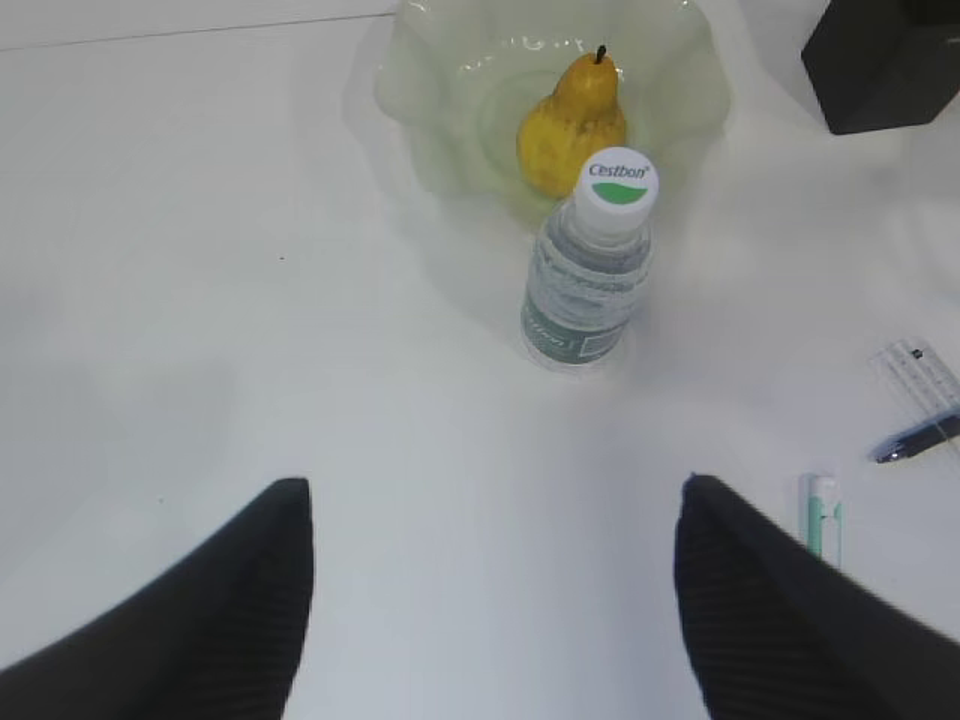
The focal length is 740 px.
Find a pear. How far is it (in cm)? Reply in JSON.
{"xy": [572, 119], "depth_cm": 43.1}
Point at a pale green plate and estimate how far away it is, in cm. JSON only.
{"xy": [434, 90], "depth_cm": 49.4}
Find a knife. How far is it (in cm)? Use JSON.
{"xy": [818, 518], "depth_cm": 41.0}
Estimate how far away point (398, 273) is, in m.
0.471
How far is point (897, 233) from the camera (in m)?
0.480
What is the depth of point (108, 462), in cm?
43.0
